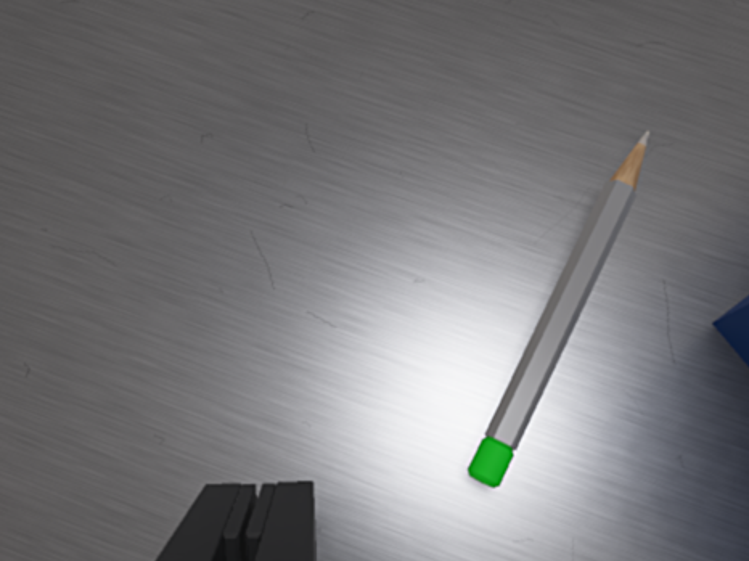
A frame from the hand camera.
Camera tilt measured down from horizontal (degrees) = 73
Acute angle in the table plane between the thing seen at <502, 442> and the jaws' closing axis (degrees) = 61
